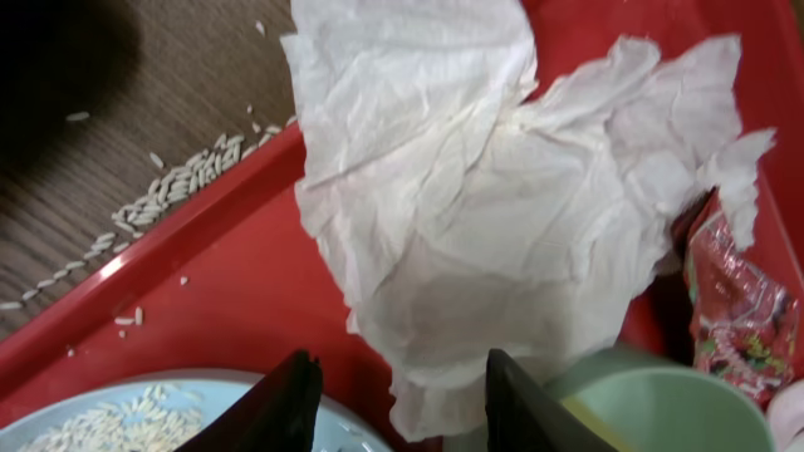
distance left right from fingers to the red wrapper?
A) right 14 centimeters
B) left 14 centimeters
A) right 14 centimeters

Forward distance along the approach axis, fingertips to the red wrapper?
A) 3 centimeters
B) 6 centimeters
B) 6 centimeters

